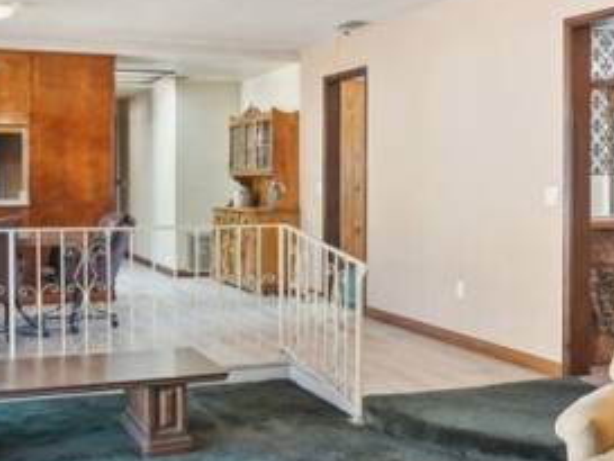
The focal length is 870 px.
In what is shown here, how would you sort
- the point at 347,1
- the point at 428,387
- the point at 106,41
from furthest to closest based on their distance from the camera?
1. the point at 106,41
2. the point at 347,1
3. the point at 428,387

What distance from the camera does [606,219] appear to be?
5659 millimetres

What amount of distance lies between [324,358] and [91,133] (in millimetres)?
4058

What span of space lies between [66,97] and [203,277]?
2.75 m

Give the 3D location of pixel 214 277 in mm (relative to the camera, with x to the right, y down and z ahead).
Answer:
(-994, 496, 9425)

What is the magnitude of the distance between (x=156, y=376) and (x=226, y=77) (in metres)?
6.76

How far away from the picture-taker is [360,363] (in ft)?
17.2

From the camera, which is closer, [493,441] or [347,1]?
[493,441]

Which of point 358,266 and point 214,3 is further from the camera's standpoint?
point 214,3

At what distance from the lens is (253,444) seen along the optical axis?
14.5ft

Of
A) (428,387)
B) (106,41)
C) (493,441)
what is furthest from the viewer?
(106,41)

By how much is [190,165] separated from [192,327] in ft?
13.6

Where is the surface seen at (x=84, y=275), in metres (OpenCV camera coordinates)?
(-1.34, 0.26, 5.25)

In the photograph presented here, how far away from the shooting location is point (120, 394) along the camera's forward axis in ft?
17.9

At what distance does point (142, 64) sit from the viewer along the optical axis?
9.24m

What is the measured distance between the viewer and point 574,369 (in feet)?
17.1

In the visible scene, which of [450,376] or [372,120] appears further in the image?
[372,120]

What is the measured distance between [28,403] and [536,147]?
3.42 m

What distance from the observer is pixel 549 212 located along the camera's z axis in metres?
5.24

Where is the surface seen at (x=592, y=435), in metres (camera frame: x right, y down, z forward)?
(0.93, 0.66, 2.91)

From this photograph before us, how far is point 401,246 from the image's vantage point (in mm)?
6942

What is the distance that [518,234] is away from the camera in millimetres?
5524

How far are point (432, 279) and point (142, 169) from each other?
646 centimetres
